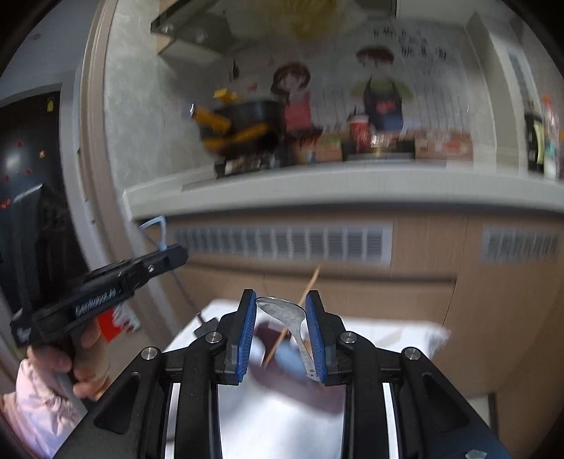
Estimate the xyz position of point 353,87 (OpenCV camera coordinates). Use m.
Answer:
(0.299, -0.634, 0.703)

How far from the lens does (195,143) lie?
92.3 centimetres

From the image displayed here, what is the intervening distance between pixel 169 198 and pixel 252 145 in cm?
29.3

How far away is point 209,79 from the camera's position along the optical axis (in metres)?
0.909

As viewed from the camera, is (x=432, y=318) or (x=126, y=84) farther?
(x=126, y=84)

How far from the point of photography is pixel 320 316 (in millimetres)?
95

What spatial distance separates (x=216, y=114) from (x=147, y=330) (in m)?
0.883

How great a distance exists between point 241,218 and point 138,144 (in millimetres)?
579

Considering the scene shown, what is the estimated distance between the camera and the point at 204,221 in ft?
1.728

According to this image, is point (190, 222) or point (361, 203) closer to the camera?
point (361, 203)

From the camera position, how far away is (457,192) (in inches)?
10.04

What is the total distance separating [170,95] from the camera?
72.3 cm

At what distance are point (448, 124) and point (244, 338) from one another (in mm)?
1007

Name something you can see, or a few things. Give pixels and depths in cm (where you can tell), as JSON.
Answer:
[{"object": "white towel-covered table", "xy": [388, 335], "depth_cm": 38.5}, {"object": "metal spoon", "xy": [286, 314], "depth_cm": 12.4}, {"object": "purple utensil bin", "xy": [271, 335], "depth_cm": 34.4}, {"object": "wooden chopstick", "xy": [311, 282]}, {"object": "spatula", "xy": [160, 231]}]

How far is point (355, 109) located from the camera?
0.744 m

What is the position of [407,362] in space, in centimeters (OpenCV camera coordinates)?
(4.6, 4.4, 5.9)

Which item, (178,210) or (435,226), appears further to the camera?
(178,210)

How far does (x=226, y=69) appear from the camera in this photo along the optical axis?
858 millimetres
